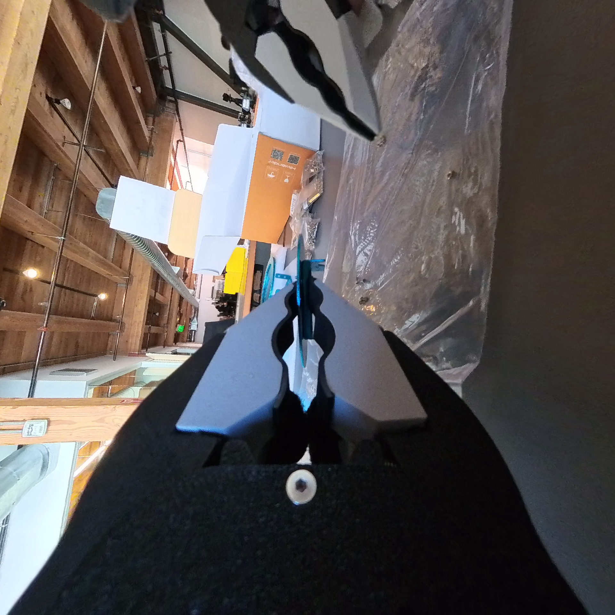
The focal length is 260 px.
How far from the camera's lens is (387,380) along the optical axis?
0.08m

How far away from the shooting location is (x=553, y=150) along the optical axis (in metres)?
0.09

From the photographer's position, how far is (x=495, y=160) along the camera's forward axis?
114 mm

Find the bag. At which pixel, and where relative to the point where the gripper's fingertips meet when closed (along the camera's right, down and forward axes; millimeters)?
[415,200], offset (68, -53, 10)

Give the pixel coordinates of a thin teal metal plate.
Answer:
(306, 313)

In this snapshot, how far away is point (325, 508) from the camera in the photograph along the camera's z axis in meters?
0.05

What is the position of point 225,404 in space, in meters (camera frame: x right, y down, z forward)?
(-0.022, 0.026, 0.069)

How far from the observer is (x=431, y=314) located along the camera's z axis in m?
0.14

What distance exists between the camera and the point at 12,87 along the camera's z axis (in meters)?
2.20

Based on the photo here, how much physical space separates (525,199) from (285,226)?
0.47m

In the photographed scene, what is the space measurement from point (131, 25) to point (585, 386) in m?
7.15

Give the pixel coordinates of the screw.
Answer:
(380, 139)

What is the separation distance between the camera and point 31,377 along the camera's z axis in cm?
330.6

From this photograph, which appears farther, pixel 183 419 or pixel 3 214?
pixel 3 214

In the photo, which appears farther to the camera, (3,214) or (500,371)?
(3,214)

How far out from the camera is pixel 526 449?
91 mm

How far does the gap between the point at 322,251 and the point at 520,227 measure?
226 mm

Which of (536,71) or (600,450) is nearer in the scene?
(600,450)

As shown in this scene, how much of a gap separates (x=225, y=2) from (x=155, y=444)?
0.837 feet

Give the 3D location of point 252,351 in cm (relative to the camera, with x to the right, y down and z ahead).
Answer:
(-1.9, 1.5, 8.6)
